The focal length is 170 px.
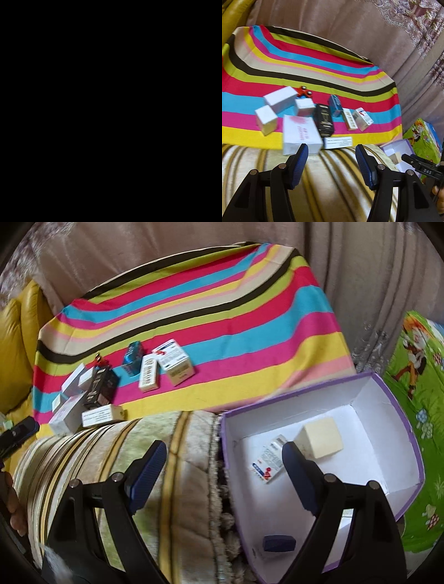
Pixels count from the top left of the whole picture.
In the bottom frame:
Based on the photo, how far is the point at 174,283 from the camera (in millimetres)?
529

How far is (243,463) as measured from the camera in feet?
0.918

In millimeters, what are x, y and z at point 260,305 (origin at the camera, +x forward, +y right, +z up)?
(342, 81, 200)

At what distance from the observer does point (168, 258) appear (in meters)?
0.472

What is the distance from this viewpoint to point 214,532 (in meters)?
0.111

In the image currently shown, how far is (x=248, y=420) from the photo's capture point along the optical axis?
24.9 cm

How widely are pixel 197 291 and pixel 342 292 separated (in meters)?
0.619

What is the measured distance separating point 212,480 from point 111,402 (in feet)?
0.765

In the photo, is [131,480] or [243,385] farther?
[243,385]

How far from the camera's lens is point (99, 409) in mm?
207

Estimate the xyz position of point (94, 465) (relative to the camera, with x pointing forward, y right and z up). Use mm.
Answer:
(123, -130, -70)

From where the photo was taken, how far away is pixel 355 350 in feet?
2.719

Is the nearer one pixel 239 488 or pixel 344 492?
pixel 344 492

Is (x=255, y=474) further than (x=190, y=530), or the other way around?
(x=255, y=474)

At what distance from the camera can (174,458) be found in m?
0.148

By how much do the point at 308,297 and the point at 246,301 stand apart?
17.6 cm

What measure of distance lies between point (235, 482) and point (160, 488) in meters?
0.103
